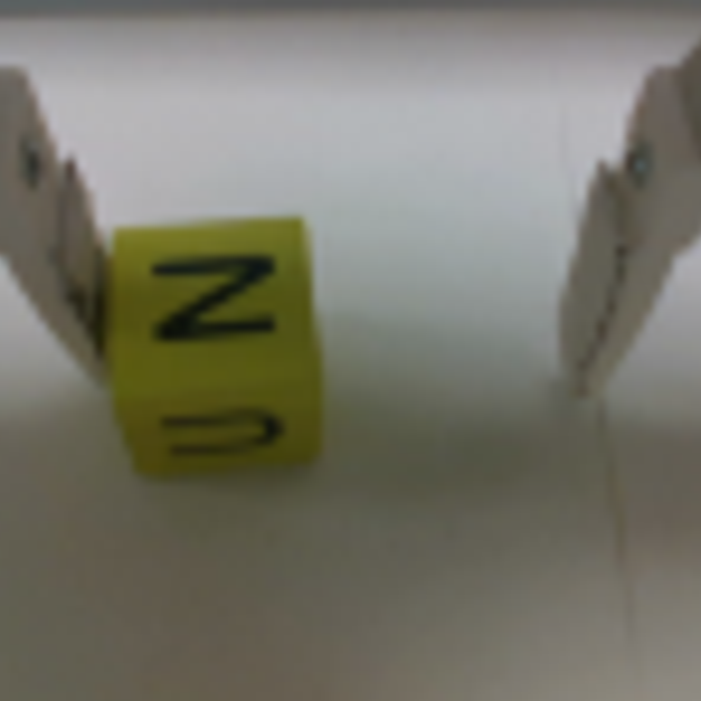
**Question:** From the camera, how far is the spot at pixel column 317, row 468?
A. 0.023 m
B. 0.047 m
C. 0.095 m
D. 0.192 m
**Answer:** D

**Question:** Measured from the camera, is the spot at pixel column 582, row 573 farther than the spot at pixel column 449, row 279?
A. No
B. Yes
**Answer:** A

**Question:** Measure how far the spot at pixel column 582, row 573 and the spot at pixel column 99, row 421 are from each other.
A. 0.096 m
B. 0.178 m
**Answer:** A

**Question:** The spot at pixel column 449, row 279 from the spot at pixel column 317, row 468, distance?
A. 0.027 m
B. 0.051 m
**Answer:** B

